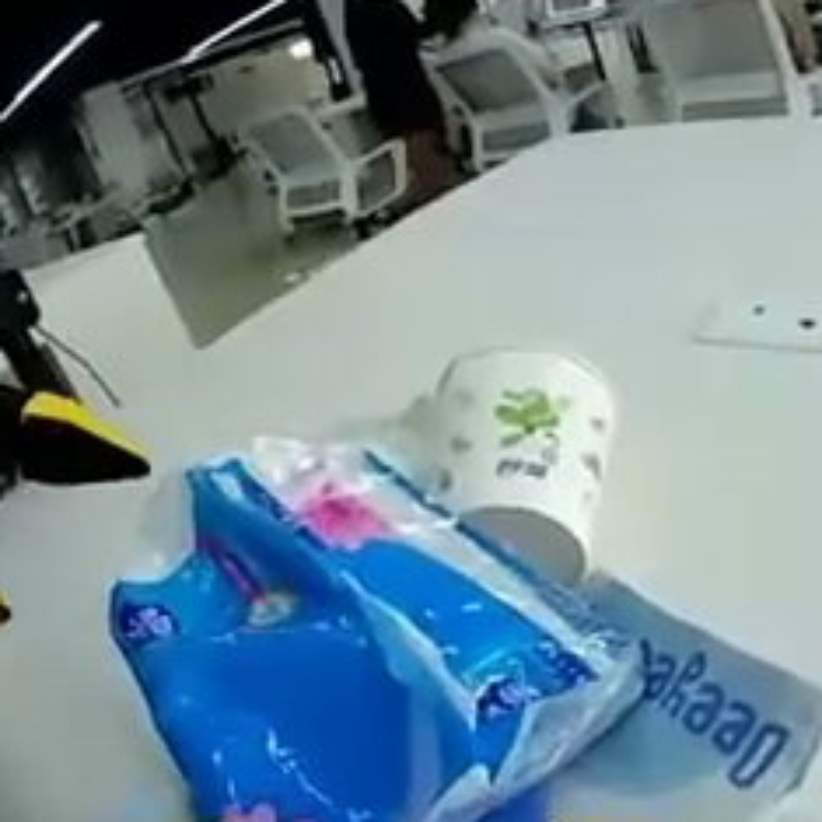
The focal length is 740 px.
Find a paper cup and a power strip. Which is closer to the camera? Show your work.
Paper cup: pixel (515, 417), depth ≈ 24.7 cm
Power strip: pixel (781, 327), depth ≈ 34.3 cm
Depths: 24.7 < 34.3
Closer: paper cup
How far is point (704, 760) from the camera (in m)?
0.14
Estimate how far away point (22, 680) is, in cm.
33.1
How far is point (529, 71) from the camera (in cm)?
230.9
